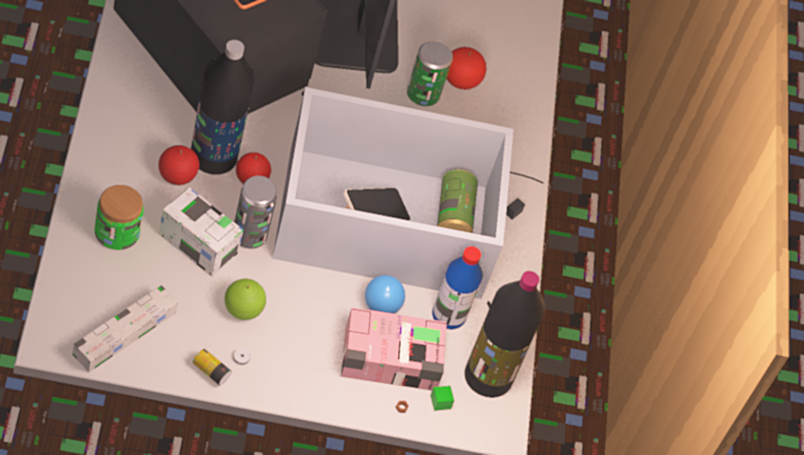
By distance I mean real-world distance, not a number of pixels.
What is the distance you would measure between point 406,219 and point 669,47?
96.8 centimetres

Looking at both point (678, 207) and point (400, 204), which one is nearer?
point (400, 204)

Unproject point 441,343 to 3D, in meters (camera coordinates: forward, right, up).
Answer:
(3.684, 0.068, -0.199)

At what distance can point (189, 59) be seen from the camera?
3880 mm

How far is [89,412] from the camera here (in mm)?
4247

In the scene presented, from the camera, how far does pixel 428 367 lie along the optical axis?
11.980ft

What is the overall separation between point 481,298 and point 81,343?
724mm

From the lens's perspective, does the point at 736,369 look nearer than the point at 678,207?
Yes

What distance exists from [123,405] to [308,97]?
845 millimetres

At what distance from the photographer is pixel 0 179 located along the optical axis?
14.844 feet

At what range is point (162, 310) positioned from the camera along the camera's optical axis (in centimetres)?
364.8

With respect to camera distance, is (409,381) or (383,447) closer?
(409,381)

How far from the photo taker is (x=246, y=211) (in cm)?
370.9

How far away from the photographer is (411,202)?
3921 mm

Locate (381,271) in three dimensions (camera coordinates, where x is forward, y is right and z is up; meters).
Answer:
(3.794, -0.036, -0.078)

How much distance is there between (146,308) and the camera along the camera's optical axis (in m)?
3.64

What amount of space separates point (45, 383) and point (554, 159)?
1282 millimetres
